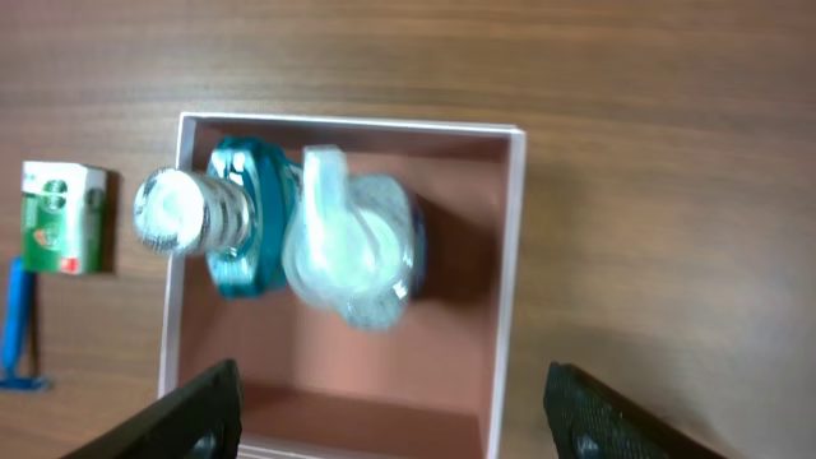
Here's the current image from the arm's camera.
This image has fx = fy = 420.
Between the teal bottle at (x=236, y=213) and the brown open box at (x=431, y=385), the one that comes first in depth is the teal bottle.
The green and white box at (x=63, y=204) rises 29 mm from the table.
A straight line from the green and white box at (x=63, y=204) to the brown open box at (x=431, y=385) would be 319 mm long.
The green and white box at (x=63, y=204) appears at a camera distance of 320 mm.
